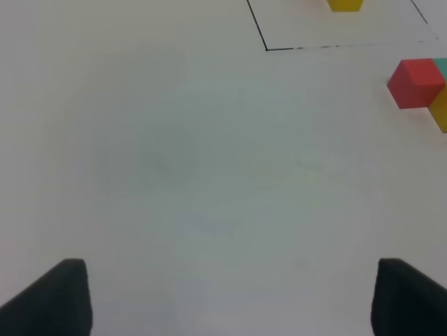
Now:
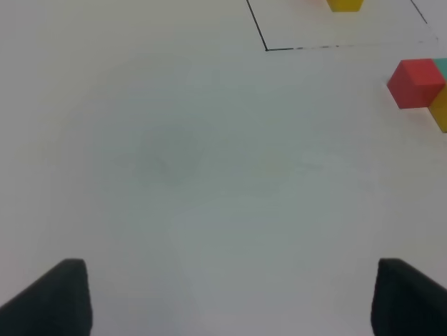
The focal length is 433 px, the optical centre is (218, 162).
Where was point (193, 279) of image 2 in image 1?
[193, 278]
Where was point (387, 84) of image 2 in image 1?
[387, 84]
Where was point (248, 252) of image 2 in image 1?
[248, 251]
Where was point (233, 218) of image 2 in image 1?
[233, 218]
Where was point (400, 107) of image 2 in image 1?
[400, 107]
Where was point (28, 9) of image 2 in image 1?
[29, 9]
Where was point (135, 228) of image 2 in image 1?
[134, 227]
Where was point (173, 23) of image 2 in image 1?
[174, 22]
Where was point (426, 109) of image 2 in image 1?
[426, 109]
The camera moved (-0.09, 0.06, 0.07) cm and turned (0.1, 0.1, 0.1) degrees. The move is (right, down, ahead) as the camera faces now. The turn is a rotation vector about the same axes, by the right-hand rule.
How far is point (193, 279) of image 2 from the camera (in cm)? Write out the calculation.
Match in image 1: (193, 278)
Lens distortion: small
With the camera's turn undone = (193, 278) rotated by (-0.1, -0.1, -0.1) degrees = (192, 279)
Parallax in x = 192 - 193 = -1 px, too small to triangulate
Depth ~ 35.9 cm
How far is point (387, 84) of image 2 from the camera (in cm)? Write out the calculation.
Match in image 1: (387, 84)
Lens distortion: small
With the camera's turn undone = (387, 84) rotated by (-0.1, -0.1, -0.1) degrees = (386, 85)
Parallax in x = 386 - 387 = -1 px, too small to triangulate
Depth ~ 51.3 cm
